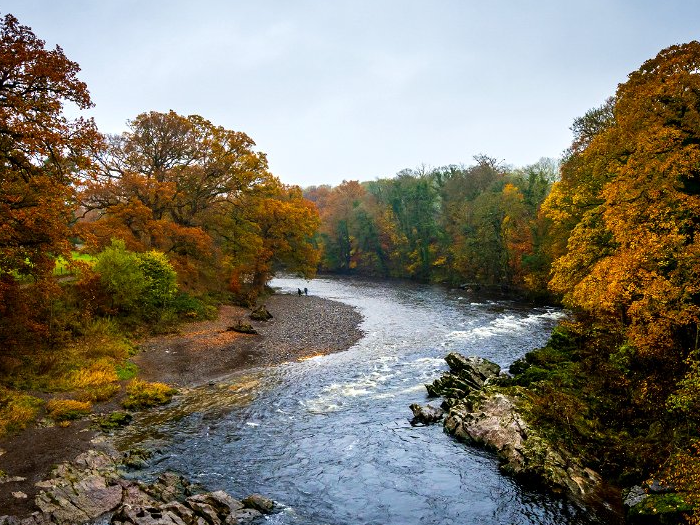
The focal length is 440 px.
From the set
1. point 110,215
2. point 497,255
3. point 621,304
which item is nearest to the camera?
point 621,304

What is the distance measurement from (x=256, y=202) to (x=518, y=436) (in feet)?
107

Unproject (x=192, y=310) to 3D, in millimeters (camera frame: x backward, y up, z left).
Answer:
(-32027, -3422, 11119)

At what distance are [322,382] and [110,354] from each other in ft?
33.5

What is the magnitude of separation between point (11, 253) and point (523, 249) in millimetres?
46384

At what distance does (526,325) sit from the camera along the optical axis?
33009 mm

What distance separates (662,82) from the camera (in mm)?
14781

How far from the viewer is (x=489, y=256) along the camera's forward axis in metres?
53.7

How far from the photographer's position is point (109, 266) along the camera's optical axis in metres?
26.0

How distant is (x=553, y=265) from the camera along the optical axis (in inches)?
980

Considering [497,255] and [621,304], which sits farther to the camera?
[497,255]

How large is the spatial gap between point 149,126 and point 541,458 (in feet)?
116

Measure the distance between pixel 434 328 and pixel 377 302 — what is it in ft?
52.9

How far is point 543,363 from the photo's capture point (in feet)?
69.5

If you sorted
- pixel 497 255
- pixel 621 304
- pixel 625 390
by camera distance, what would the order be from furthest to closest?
pixel 497 255
pixel 621 304
pixel 625 390

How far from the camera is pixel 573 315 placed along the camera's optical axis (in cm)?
3430

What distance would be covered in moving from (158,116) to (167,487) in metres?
31.4

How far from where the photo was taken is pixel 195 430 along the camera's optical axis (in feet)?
50.7

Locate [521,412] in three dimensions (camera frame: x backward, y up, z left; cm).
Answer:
(-1586, -546, -626)

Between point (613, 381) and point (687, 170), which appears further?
point (613, 381)

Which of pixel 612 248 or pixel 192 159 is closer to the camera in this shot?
pixel 612 248

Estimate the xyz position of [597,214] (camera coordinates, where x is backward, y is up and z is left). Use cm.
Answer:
(-2336, 257, -1332)

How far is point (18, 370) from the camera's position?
56.5 feet
